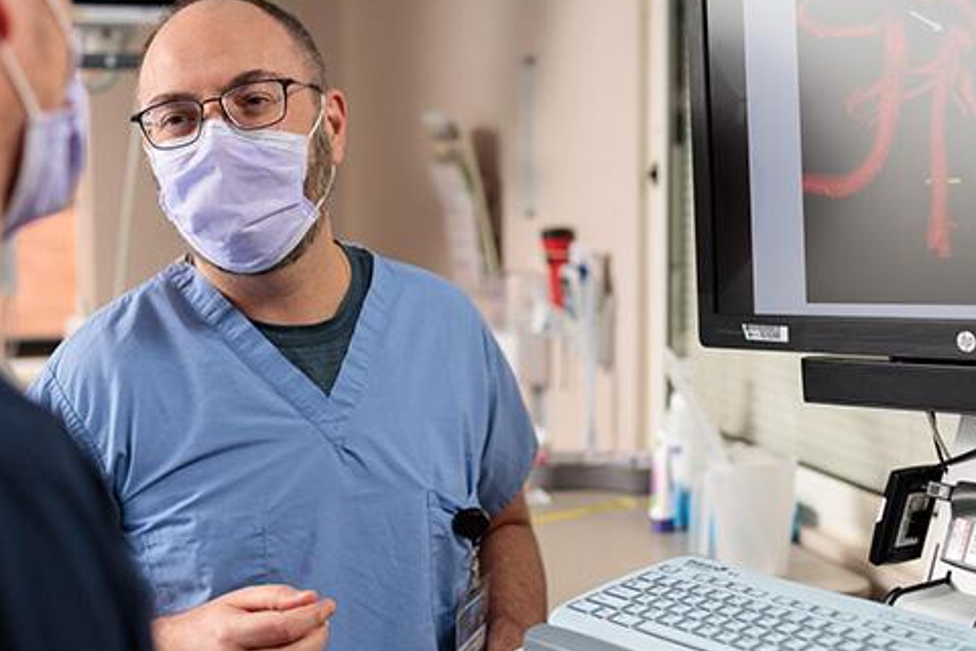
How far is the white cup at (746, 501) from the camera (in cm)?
172.0
